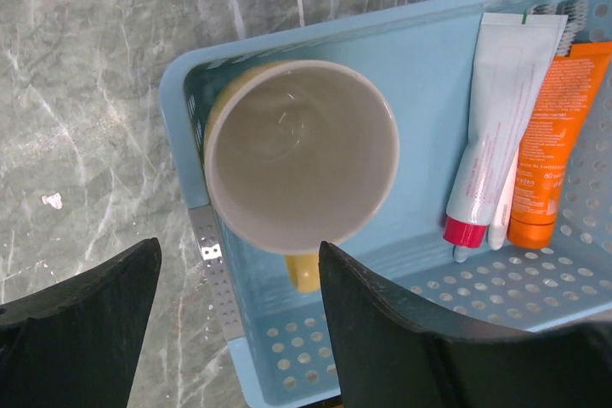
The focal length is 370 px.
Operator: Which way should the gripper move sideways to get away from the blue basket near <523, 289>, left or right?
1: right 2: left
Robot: 2
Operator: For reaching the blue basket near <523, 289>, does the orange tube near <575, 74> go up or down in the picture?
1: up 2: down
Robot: 2
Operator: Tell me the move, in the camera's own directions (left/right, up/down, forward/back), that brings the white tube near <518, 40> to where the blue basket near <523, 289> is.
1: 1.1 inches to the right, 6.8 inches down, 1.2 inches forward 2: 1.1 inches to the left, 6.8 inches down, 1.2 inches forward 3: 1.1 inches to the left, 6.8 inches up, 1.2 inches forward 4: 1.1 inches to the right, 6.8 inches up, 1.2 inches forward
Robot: 1
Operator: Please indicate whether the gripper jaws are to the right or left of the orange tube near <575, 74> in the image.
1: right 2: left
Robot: 2
